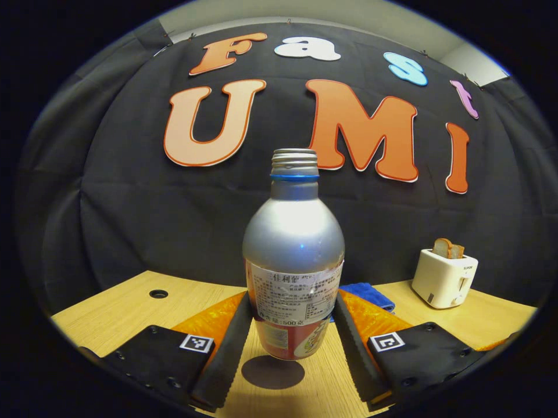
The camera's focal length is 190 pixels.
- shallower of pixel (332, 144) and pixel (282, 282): pixel (282, 282)
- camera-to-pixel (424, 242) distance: 45.8 centimetres
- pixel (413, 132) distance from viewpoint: 42.9 centimetres
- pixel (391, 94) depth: 42.4 centimetres
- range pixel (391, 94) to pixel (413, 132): 17.1 centimetres
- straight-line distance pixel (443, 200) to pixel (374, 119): 36.5 centimetres
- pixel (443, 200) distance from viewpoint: 42.3 centimetres
